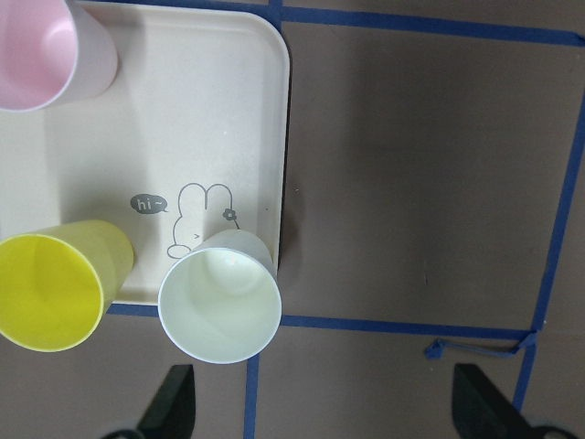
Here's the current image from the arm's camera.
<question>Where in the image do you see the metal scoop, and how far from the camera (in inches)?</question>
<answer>not in frame</answer>
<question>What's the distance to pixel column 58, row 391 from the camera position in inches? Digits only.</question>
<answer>14.6</answer>
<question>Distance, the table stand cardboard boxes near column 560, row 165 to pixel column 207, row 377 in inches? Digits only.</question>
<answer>not in this picture</answer>
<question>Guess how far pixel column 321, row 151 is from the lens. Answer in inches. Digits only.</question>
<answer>12.8</answer>
